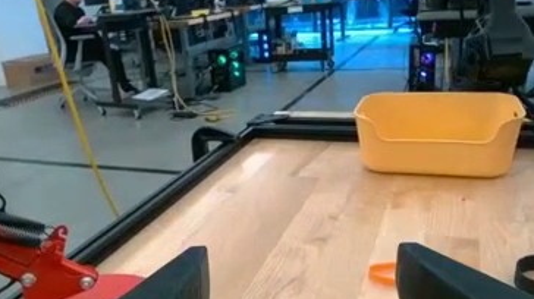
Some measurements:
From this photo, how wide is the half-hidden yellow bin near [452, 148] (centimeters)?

Around 18.5 centimeters.

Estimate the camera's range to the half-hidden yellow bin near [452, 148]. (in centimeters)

Around 57.2 centimeters.

